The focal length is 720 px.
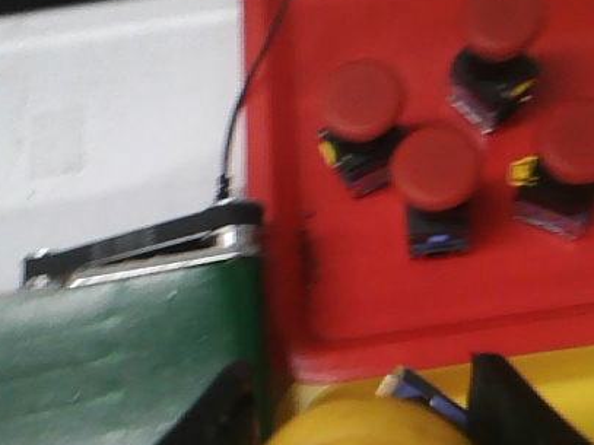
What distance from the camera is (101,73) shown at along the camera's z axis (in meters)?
0.43

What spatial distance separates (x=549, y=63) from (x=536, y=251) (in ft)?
0.36

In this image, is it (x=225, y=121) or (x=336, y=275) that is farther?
(x=225, y=121)

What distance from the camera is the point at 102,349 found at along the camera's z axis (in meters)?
0.30

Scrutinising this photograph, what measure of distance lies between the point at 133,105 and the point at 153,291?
0.506 ft

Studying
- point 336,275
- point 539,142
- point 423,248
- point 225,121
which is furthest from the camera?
point 225,121

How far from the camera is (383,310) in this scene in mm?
352

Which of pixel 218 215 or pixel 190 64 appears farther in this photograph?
pixel 190 64

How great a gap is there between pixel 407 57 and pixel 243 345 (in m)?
0.20

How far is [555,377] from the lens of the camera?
12.76 inches

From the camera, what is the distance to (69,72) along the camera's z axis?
0.44 m

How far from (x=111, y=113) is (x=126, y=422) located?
0.644 feet

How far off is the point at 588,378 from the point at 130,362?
0.673 ft

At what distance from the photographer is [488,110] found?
35.5 cm

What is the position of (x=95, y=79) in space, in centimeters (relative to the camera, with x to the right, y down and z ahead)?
(-11.6, -8.3, 43.2)

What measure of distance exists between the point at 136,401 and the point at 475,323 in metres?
0.15

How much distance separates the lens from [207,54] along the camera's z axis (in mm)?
426

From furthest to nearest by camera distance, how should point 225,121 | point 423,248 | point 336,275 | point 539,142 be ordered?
point 225,121 → point 336,275 → point 423,248 → point 539,142

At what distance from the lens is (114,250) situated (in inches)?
12.69

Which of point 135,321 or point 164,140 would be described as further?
point 164,140

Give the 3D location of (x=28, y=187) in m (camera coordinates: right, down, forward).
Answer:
(-0.148, -0.019, 0.414)

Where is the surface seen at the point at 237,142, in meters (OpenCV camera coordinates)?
(-0.032, -0.044, 0.395)

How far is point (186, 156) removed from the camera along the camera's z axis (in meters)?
0.41
